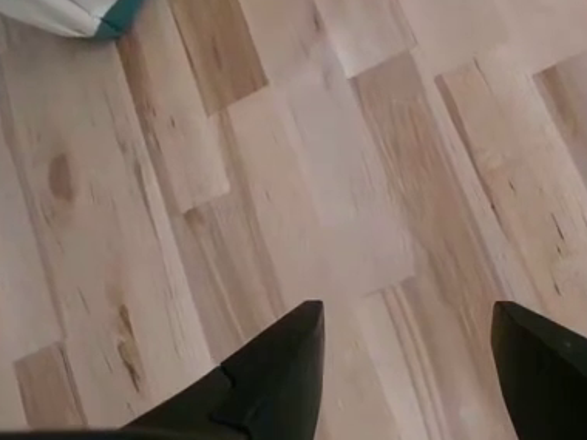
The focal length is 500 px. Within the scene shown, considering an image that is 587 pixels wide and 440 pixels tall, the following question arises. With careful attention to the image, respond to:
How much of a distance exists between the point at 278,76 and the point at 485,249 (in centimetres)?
15.8

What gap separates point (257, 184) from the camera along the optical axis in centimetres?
30.1

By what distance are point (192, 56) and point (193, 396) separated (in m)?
0.297

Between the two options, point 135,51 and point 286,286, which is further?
point 135,51

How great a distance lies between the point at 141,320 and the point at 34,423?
9.7 cm

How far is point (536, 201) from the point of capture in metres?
0.242

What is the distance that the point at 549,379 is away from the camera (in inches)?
2.92

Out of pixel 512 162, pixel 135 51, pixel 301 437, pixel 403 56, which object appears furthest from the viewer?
pixel 135 51

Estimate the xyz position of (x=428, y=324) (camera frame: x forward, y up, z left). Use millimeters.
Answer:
(253, -55, -71)

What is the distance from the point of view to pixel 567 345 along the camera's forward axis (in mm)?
76

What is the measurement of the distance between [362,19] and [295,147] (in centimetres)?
8.4

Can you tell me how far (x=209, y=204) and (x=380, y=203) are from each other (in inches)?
4.11

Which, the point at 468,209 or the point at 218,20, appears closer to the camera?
the point at 468,209

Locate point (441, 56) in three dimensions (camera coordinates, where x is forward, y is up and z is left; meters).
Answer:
(0.271, 0.091, -0.082)

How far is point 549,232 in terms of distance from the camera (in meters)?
0.237

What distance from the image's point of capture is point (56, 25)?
0.328 m

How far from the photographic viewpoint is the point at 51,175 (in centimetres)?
35.7

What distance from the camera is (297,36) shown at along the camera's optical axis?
30.6cm

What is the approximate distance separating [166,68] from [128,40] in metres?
0.037

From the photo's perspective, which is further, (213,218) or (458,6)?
(213,218)

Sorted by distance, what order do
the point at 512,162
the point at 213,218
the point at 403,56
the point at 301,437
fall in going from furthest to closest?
the point at 213,218, the point at 403,56, the point at 512,162, the point at 301,437

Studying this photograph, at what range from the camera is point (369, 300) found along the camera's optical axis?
10.50 inches

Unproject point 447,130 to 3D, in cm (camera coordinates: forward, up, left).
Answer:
(26.4, 4.9, -8.3)
